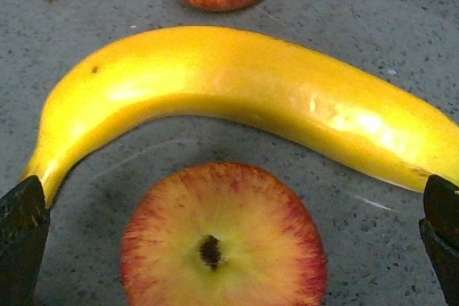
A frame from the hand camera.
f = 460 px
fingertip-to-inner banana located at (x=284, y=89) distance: 8.9cm.
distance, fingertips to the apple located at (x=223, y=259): 4.6cm.
